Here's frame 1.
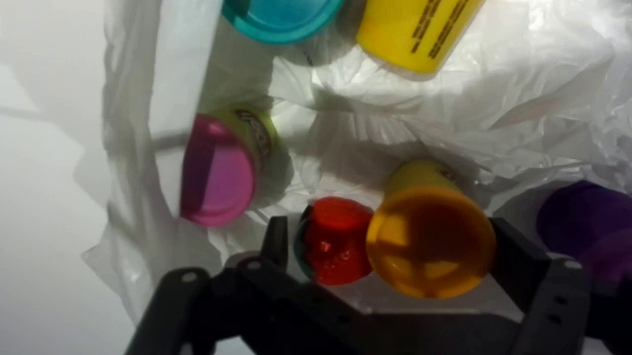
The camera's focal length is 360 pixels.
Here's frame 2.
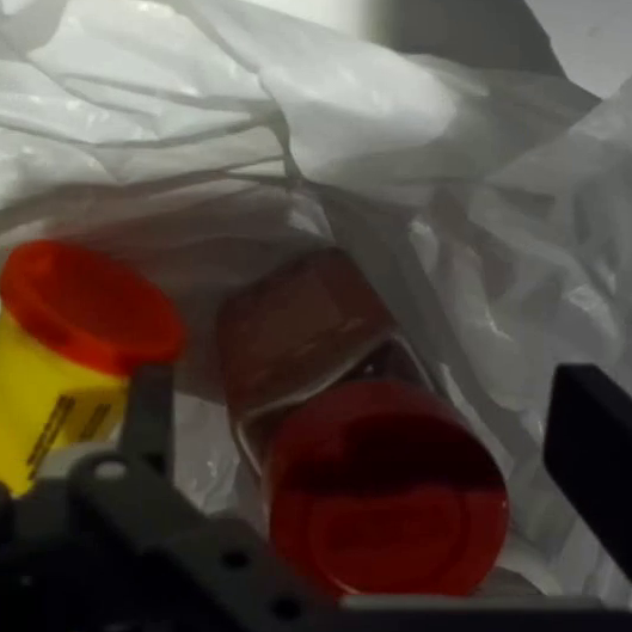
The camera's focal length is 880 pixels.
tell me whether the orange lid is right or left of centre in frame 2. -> left
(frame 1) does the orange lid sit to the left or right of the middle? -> right
